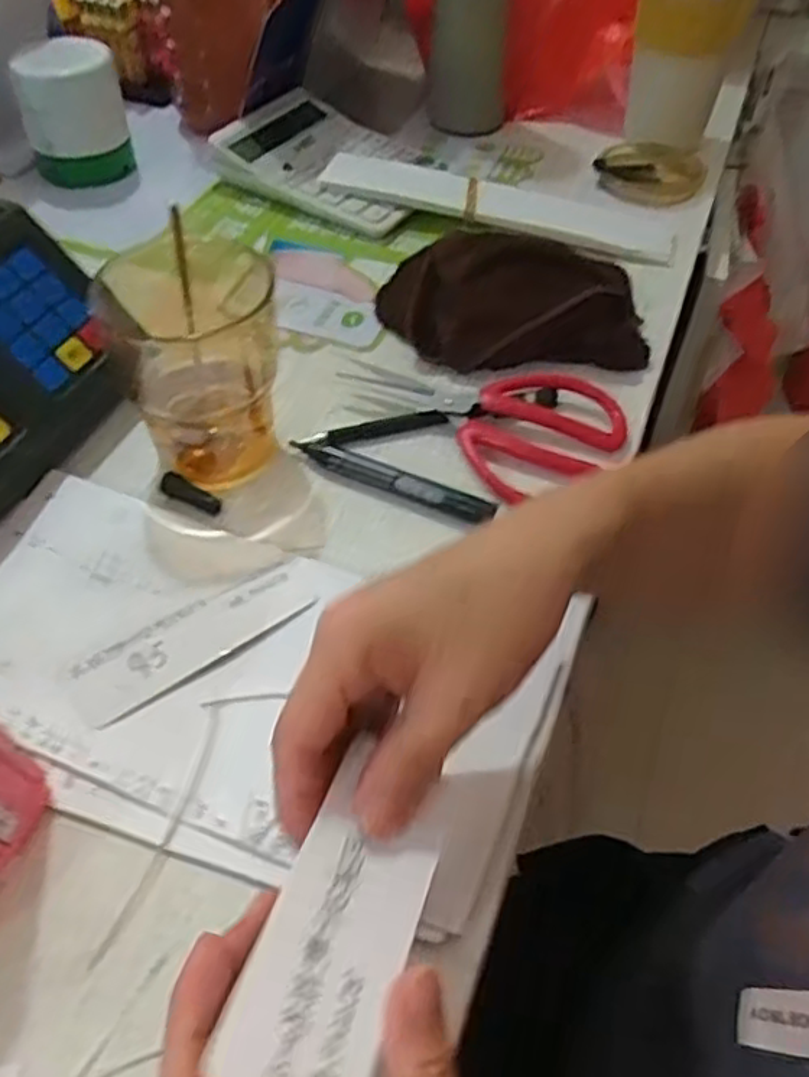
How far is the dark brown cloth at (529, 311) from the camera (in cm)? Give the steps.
Edges: (375, 303), (634, 300)
Physical size across the view ≈ 15.8 cm
Size in pixels = √((634 − 375)² + (303 − 300)²) = 259 px
Focal length ≈ 840 px
Depth = focal length × physical size ÷ size in pixels = 840 × 15.8 ÷ 259 = 51.2 cm
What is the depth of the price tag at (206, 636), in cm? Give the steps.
Edges: (71, 704), (304, 581)
Physical size across the view ≈ 12.0 cm
Size in pixels = √((304 − 71)² + (704 − 581)²) = 263 px
Depth = focal length × physical size ÷ size in pixels = 840 × 12.0 ÷ 263 = 38.3 cm
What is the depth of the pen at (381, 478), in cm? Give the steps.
Edges: (290, 443), (491, 518)
Physical size across the view ≈ 11.3 cm
Size in pixels = √((491 − 290)² + (518 − 443)²) = 215 px
Depth = focal length × physical size ÷ size in pixels = 840 × 11.3 ÷ 215 = 44.1 cm
